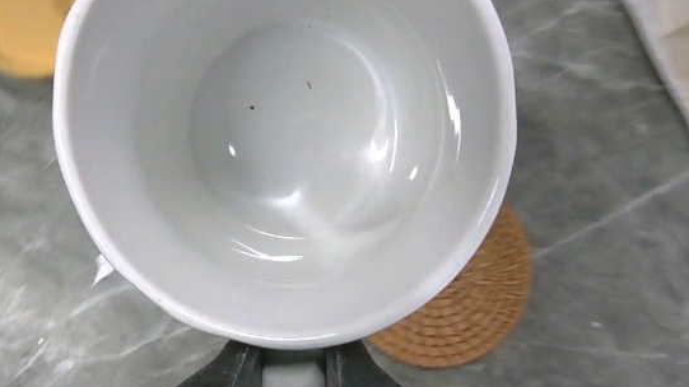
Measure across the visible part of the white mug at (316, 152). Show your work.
True size: about 8.7 cm
Edge pixels: (59, 152), (513, 152)
Size in pixels = 513 - 59 = 454 px
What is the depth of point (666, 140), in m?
0.297
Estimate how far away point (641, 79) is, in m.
0.294
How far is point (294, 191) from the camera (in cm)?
13.9
